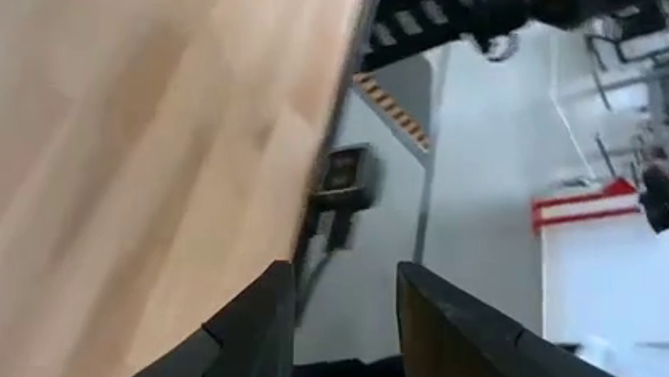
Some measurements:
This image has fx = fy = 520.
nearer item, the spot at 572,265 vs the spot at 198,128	spot at 198,128
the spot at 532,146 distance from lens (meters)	3.52
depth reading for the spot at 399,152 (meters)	2.11
